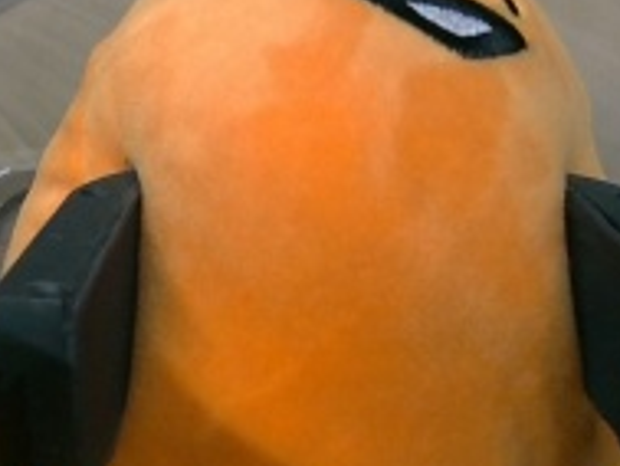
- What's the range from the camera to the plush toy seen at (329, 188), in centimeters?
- around 8.7 cm
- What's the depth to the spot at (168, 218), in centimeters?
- around 9.1 cm
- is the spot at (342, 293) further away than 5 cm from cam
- yes
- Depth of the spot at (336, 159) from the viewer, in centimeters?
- around 8.7 cm
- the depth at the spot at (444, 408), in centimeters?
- around 8.9 cm
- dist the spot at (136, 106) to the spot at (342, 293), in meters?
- around 0.038 m
